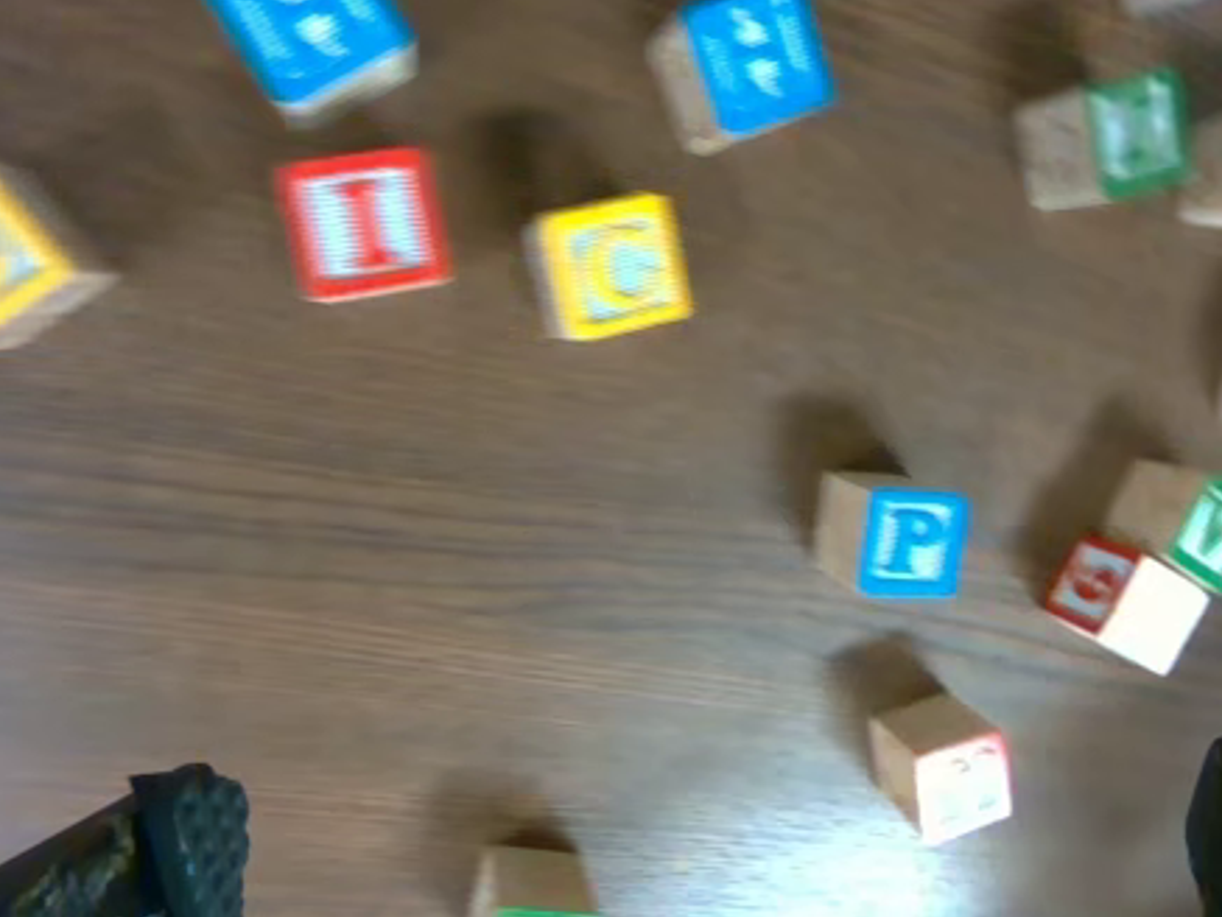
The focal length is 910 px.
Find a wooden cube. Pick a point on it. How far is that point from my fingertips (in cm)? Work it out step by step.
Where the fingertips would meet: pixel (678, 816), depth ≈ 9.5 cm
Wooden cube: pixel (932, 742), depth ≈ 28.0 cm
Ahead = object depth - fingertip depth = 28.0 - 9.5 = 18.5 cm
Right of the fingertips ≈ 7.6 cm
Down from the fingertips ≈ 4.3 cm
Straight-line distance = sqrt(ahead^2 + right^2 + down^2) = sqrt(18.5^2 + 7.6^2 + 4.3^2) = 20.5 cm
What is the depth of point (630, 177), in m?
0.247
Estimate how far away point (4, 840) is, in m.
0.230
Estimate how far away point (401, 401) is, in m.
0.240
